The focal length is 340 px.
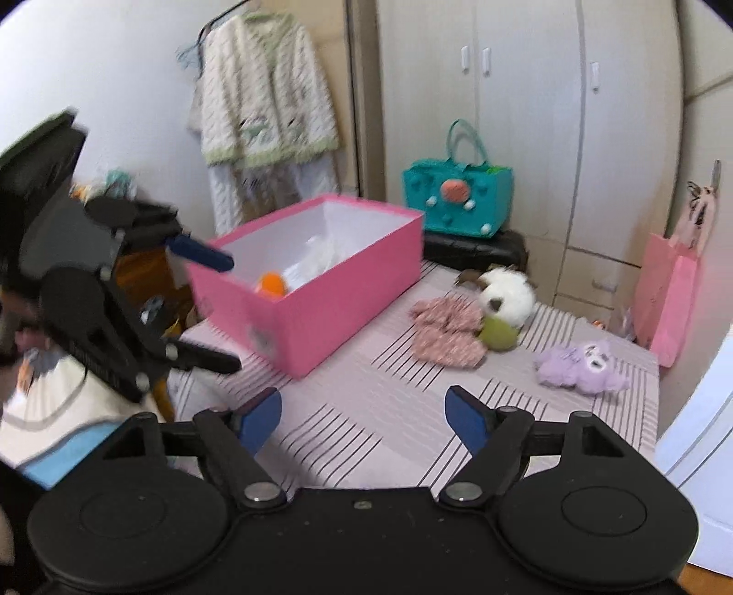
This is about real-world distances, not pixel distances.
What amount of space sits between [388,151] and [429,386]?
108.3cm

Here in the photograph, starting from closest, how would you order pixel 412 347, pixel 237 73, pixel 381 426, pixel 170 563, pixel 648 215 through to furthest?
1. pixel 170 563
2. pixel 381 426
3. pixel 412 347
4. pixel 648 215
5. pixel 237 73

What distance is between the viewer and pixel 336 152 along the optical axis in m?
1.418

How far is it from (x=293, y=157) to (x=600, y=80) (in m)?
1.161

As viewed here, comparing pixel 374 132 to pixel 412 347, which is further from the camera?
pixel 374 132

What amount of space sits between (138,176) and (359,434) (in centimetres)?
166.9

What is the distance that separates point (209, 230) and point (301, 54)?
109.8 cm

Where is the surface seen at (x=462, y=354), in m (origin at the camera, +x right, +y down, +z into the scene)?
(0.112, 0.041, 0.368)

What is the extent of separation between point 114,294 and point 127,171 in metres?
1.623

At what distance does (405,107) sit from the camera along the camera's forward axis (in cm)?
104.9

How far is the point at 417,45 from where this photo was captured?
0.888m

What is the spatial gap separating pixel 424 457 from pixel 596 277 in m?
1.082

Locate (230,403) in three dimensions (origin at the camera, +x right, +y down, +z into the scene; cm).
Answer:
(-14.4, 9.5, 34.6)

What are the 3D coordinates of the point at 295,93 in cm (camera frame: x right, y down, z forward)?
(-26.4, -89.6, 113.7)

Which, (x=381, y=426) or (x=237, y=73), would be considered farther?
(x=237, y=73)

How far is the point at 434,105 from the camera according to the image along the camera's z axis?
3.263 feet

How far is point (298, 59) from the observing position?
3.479ft

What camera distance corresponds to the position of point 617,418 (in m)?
0.294

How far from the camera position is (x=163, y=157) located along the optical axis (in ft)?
4.483

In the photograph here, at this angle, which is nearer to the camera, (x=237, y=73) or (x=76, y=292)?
(x=76, y=292)

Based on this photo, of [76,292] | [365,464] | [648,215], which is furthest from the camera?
[648,215]

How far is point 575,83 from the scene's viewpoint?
704mm

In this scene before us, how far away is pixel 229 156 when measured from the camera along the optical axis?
1044 millimetres
